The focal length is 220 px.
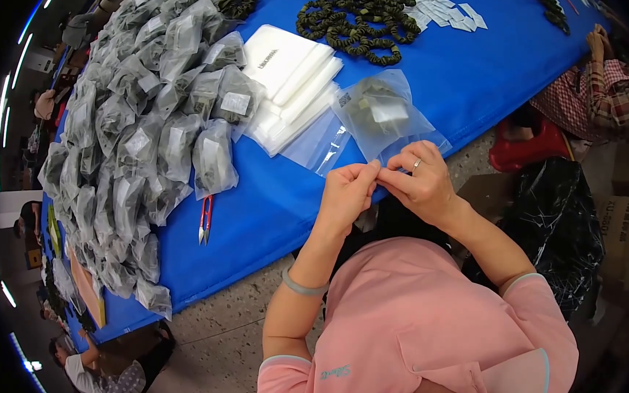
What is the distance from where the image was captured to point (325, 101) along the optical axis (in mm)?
337

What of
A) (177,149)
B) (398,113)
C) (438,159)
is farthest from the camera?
(177,149)

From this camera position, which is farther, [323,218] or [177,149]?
[177,149]

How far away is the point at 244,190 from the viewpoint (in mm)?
368

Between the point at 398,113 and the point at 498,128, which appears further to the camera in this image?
the point at 498,128

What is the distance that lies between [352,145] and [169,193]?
0.34 meters

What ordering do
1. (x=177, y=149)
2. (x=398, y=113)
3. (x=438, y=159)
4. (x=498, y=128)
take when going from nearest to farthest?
(x=438, y=159) → (x=398, y=113) → (x=177, y=149) → (x=498, y=128)

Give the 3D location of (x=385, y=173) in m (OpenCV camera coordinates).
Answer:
(0.091, -0.029, 0.274)

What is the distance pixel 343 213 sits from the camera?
26.1 centimetres

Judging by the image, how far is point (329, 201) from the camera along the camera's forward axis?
0.900 ft

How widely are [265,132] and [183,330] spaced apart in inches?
74.19

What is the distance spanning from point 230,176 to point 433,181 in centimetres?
29.4

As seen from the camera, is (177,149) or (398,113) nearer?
(398,113)

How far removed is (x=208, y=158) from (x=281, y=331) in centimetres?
29.4

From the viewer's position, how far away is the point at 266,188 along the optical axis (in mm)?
360

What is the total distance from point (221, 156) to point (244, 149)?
0.160ft

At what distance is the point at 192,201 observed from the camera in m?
0.38

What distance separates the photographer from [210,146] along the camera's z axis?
33.1cm

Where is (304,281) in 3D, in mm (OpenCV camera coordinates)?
(-14, 112, 283)

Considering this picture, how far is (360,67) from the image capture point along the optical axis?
1.085 ft

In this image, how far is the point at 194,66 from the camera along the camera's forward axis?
355mm

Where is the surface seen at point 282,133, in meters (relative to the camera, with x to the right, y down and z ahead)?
(-0.052, -0.101, 0.347)

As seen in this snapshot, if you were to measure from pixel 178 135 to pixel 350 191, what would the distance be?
11.94 inches
